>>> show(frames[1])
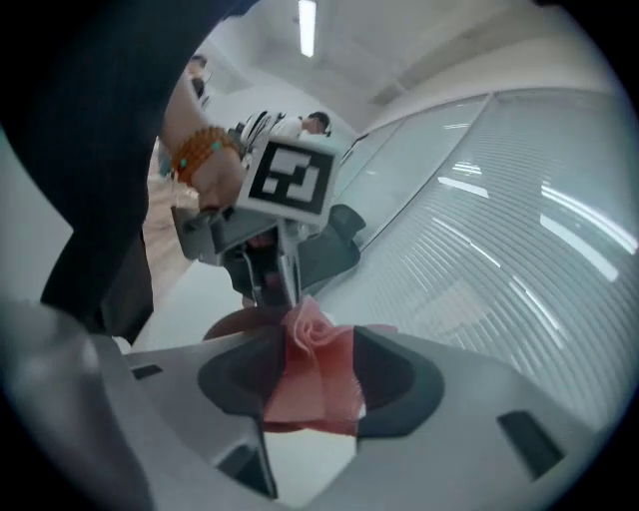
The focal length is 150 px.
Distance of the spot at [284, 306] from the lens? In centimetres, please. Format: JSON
{"estimate_cm": 12.3}
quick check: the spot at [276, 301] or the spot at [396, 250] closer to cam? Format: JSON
{"estimate": "spot at [276, 301]"}
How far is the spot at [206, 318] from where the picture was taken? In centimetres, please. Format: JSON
{"estimate_cm": 31.2}
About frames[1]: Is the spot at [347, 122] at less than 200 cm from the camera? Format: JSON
{"estimate": false}
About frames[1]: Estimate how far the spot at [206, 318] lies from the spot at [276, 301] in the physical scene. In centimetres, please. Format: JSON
{"estimate_cm": 33.8}
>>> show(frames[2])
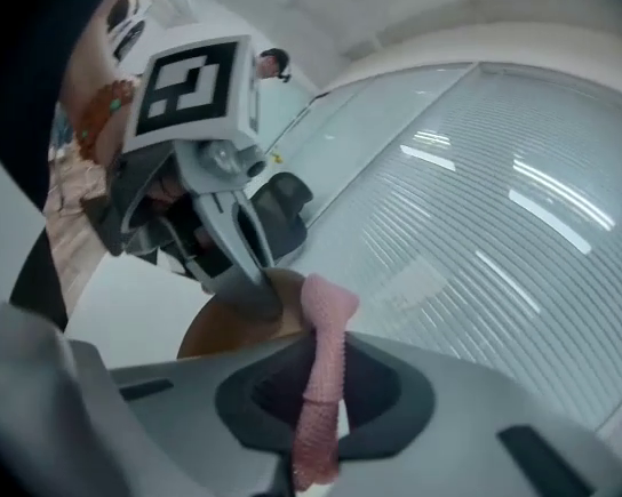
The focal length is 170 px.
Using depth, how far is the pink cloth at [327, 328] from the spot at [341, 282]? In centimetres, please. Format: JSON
{"estimate_cm": 47.8}
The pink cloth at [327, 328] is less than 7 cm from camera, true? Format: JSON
{"estimate": false}
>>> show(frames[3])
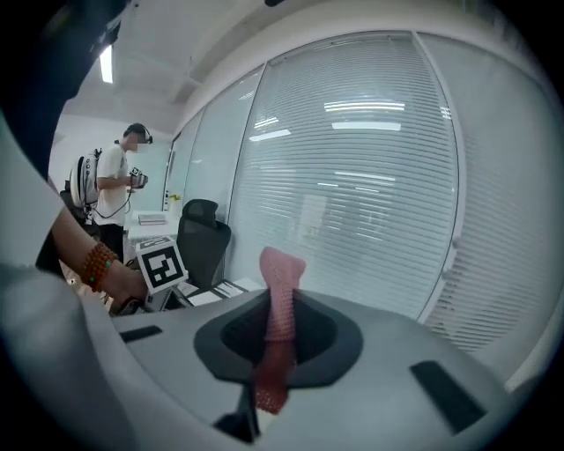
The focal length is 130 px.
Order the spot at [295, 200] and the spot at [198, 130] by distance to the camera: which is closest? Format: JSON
{"estimate": "spot at [295, 200]"}
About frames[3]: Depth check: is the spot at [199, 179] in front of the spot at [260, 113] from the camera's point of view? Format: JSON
{"estimate": false}
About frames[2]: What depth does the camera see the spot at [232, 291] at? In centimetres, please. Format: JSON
{"estimate_cm": 10.9}
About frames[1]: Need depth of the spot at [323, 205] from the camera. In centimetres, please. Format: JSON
{"estimate_cm": 10.1}
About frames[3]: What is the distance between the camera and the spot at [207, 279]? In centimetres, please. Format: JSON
{"estimate_cm": 77.4}
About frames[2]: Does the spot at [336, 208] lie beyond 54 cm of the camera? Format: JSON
{"estimate": true}
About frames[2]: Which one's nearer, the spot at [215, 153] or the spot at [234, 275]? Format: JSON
{"estimate": "spot at [215, 153]"}
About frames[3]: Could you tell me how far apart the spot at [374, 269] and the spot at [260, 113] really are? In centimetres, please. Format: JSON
{"estimate_cm": 102.2}
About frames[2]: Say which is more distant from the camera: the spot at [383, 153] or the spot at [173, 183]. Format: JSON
{"estimate": "spot at [383, 153]"}
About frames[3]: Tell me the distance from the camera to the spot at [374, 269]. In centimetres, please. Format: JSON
{"estimate_cm": 40.0}
